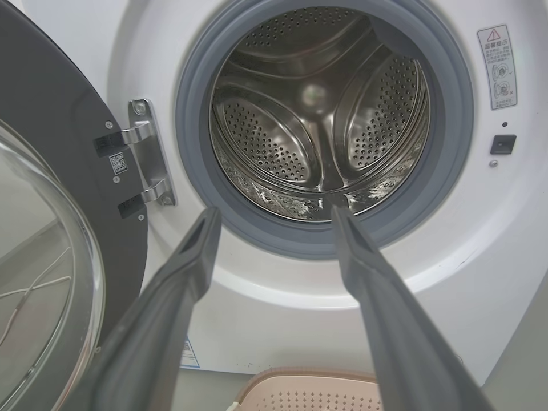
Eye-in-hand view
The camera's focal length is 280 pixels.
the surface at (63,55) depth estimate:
24.2 cm
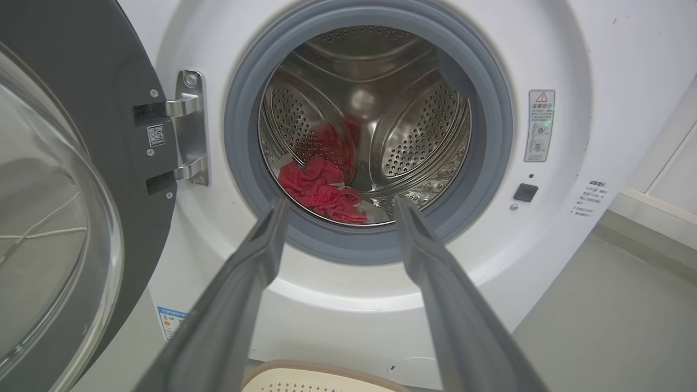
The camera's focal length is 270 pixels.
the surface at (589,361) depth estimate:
68.1 cm
